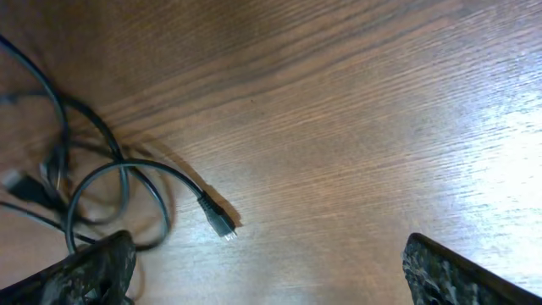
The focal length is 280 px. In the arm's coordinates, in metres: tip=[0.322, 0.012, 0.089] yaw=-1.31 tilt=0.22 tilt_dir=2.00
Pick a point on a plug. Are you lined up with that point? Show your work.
Plug: pixel (218, 222)
Going straight down, the gripper lands at: (302, 136)
Gap right in the image ≈ -0.065 m
Gap up in the image ≈ -0.083 m
Image right, in the arm's axes = (cos(yaw), sin(yaw)) = (cos(-1.31), sin(-1.31)) = (0.258, -0.966)
Image up, in the arm's axes = (-sin(yaw), cos(yaw)) = (0.966, 0.258)
Move = gap right × image right + gap up × image up = -0.065 × (0.258, -0.966) + (-0.083) × (0.966, 0.258) = (-0.097, 0.041) m
Target = tip + move = (0.322, 0.012) + (-0.097, 0.041) = (0.225, 0.053) m
Length of the move = √((-0.097)² + 0.041²) = 0.105 m
Lined up (within 0.02 m)? 0.105 ≥ 0.02, so no
